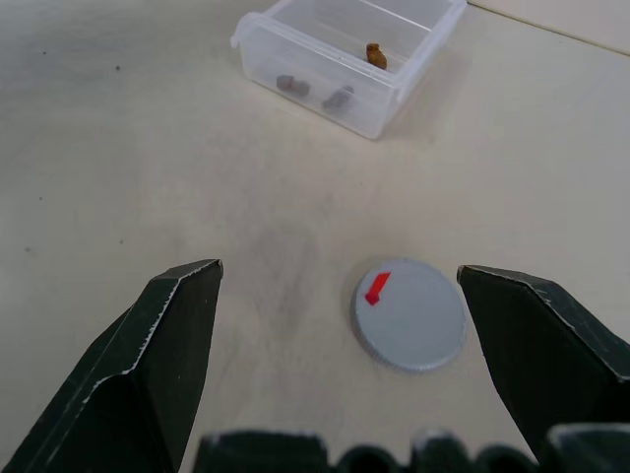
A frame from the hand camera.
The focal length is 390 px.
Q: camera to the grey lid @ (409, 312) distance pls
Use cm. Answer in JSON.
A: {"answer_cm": 15.9}
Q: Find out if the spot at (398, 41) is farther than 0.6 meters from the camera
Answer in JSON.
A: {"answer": false}
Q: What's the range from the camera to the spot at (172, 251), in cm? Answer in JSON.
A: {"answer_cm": 18.2}
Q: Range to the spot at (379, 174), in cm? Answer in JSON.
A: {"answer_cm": 22.1}
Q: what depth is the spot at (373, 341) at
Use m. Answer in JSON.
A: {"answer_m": 0.153}
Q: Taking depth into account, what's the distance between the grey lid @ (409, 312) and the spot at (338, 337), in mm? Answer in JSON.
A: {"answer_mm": 33}
